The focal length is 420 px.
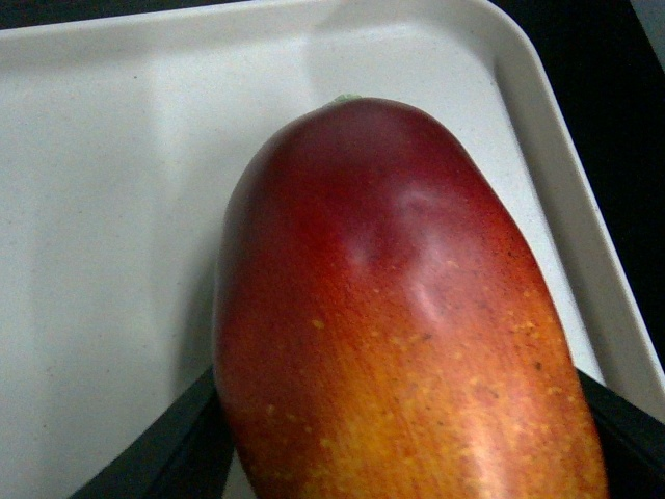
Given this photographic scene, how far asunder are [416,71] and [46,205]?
0.112m

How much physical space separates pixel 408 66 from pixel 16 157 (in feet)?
0.378

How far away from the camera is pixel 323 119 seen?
0.253 ft

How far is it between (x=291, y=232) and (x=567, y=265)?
0.088 m

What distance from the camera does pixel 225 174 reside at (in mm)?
118

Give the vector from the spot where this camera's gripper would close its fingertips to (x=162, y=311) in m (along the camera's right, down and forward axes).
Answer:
(-0.055, -0.009, 0.008)

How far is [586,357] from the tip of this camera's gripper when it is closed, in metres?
0.053

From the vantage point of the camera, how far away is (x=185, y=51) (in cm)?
12.2

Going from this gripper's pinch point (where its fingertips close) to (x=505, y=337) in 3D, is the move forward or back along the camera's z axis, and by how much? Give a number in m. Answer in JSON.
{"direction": "back", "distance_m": 0.038}

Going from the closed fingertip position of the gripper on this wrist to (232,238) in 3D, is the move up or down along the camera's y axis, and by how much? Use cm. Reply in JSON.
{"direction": "up", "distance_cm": 2.6}

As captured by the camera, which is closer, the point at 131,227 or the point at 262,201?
the point at 262,201

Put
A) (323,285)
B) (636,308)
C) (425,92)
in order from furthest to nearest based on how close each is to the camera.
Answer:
(425,92)
(636,308)
(323,285)

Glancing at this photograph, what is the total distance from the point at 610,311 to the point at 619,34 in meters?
0.086

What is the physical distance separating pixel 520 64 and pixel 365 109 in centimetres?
6.7

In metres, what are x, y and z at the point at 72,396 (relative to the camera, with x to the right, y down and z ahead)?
(-0.066, 0.034, 0.101)

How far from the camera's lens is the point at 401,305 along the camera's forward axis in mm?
60

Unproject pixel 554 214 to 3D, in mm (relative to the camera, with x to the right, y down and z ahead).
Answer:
(61, -13, 120)

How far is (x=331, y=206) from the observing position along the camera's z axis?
6.5 centimetres

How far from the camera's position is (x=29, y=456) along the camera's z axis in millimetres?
98

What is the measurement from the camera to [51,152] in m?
0.115

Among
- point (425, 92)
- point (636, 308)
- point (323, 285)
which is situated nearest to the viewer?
point (323, 285)

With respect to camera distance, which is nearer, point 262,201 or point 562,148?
point 262,201

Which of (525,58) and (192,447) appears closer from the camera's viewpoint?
(192,447)

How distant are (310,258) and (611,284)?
9.3 centimetres

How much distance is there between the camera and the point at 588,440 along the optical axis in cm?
6.0

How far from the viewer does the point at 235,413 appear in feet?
0.216

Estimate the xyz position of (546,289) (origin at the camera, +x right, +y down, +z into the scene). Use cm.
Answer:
(3.4, 0.5, 6.9)
